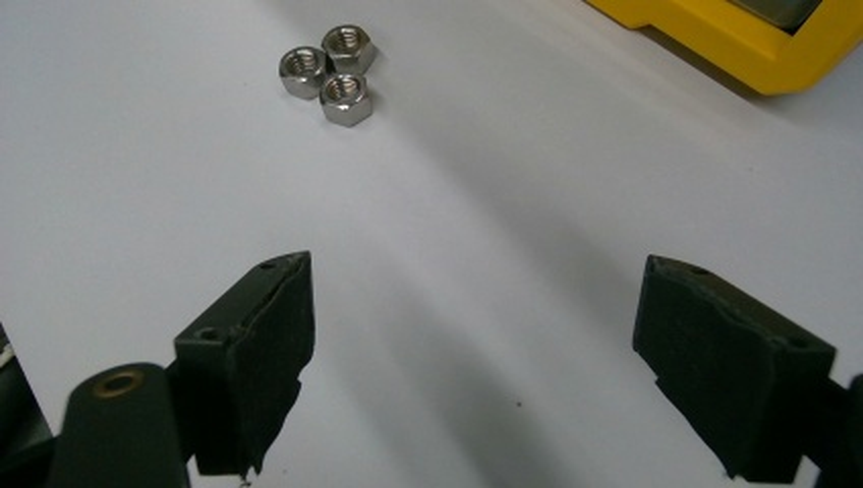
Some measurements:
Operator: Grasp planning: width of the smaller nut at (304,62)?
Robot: Something like 0.02 metres.
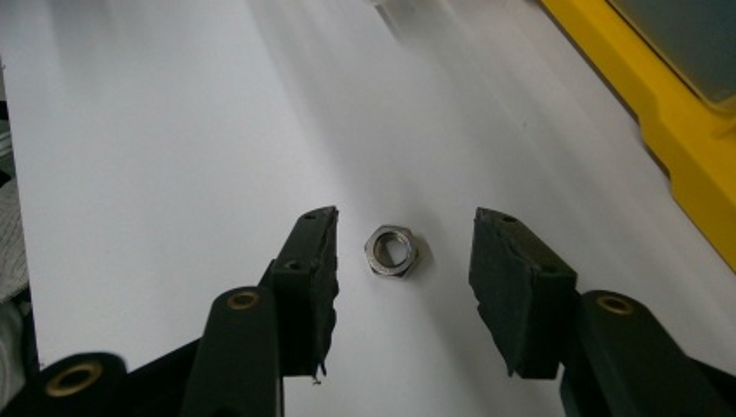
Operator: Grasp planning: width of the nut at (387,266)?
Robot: Something like 0.02 metres.
